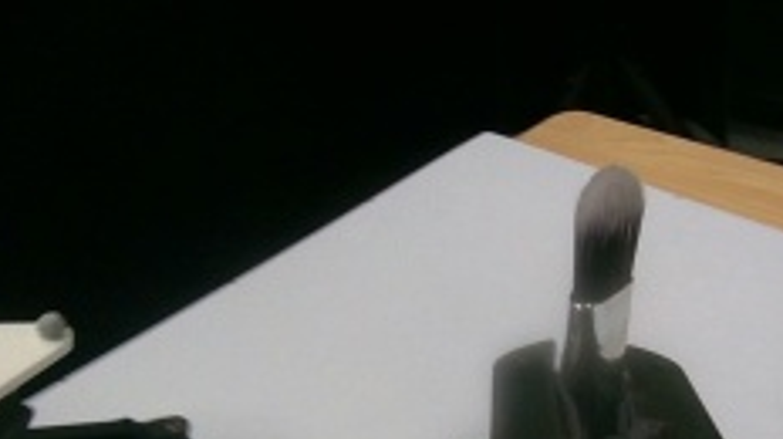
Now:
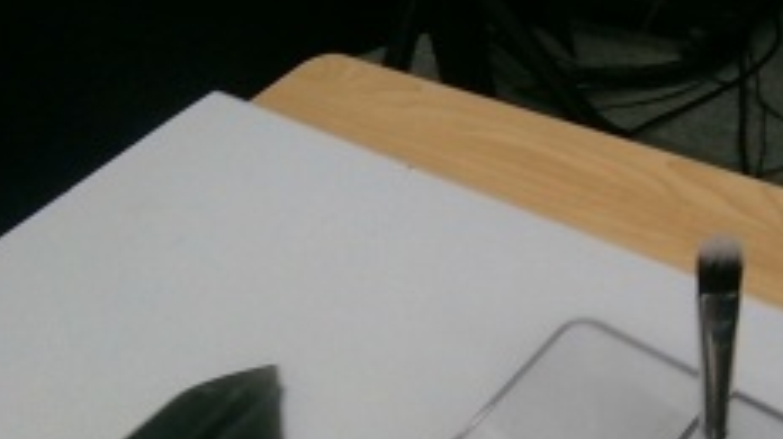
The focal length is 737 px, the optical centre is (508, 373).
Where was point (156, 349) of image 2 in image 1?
[479, 317]
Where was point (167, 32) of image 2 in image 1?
[378, 97]
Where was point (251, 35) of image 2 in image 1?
[441, 106]
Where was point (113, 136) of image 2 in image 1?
[324, 180]
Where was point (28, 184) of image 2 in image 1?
[257, 212]
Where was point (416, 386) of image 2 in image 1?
[719, 356]
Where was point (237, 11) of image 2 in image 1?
[434, 85]
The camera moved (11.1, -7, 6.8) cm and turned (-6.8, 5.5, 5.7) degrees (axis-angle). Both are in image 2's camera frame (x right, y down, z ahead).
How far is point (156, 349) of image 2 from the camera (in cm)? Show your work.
Match in image 1: (479, 317)
Lens distortion: small
With the camera's turn undone = (479, 317) rotated by (6.8, -5.5, -5.7) degrees = (397, 234)
Disparity in x = 397 - 156 = 241 px
Pixels from centre = 397 - 508 = -111 px
Depth = (focal length · move right - pixels from centre · move ahead) / disparity = (737 · 11.1 - (-111) · 6.8) / 241 = (8180.7 - (-754.8)) / 241 = 8935.5 / 241 = 37.1 cm
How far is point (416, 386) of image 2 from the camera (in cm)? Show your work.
Match in image 1: (719, 356)
Lens distortion: small
With the camera's turn undone = (719, 356) rotated by (6.8, -5.5, -5.7) degrees = (639, 252)
Disparity in x = 639 - 416 = 223 px
Pixels from centre = 639 - 508 = 131 px
Depth = (focal length · move right - pixels from centre · move ahead) / disparity = (737 · 11.1 - 131 · 6.8) / 223 = (8180.7 - 890.8) / 223 = 7289.9 / 223 = 32.7 cm
